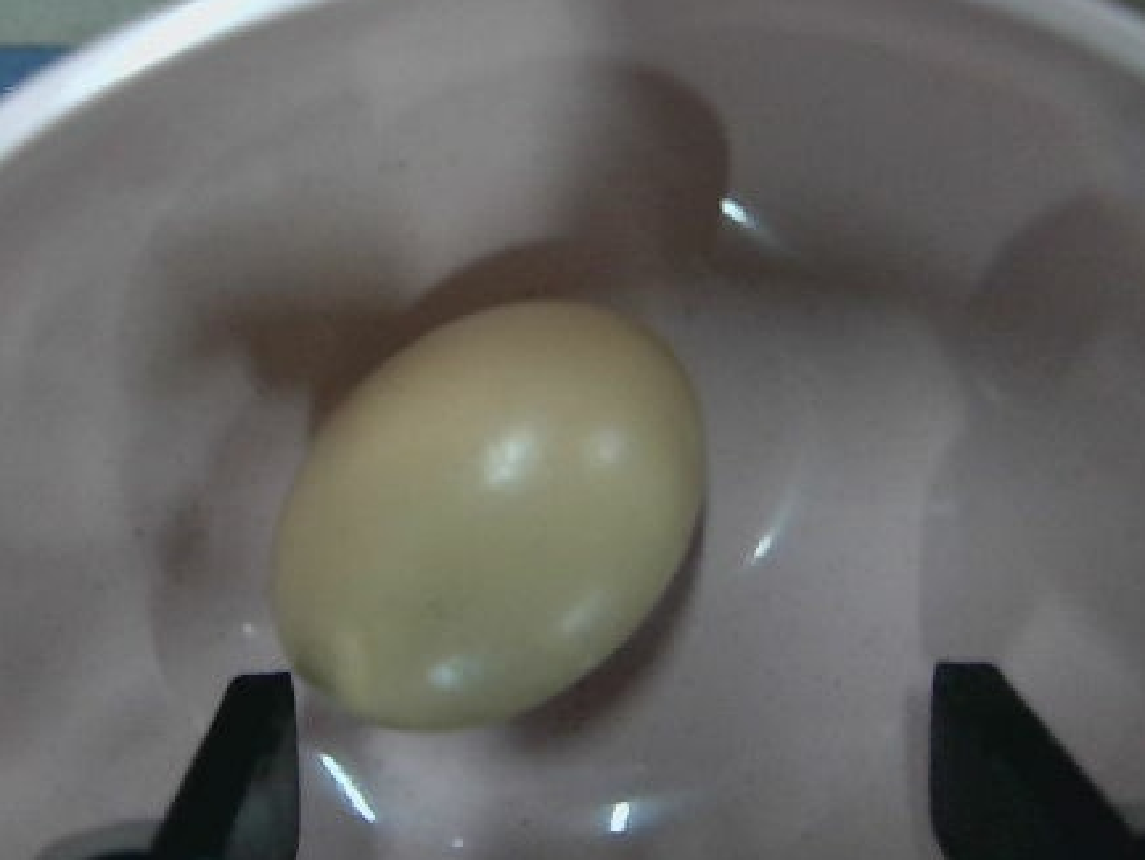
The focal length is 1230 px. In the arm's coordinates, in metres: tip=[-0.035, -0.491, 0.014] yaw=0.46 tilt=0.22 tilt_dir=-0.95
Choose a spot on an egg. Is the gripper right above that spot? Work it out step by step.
Egg: at (490, 512)
Going straight down, the gripper lands at: (599, 667)
Offset right in the picture ≈ -0.014 m
Offset up in the picture ≈ 0.042 m
Picture right, in the arm's axes = (cos(yaw), sin(yaw)) = (cos(0.46), sin(0.46)) = (0.896, 0.444)
Picture up, in the arm's axes = (-sin(yaw), cos(yaw)) = (-0.444, 0.896)
Move = offset right · picture right + offset up · picture up = -0.014 · (0.896, 0.444) + 0.042 · (-0.444, 0.896) = (-0.031, 0.031) m
New position = tip + move = (-0.035, -0.491) + (-0.031, 0.031) = (-0.066, -0.460) m
Length of the move = √((-0.031)² + 0.031²) = 0.044 m
Lined up (within 0.02 m)? 0.044 ≥ 0.02, so no
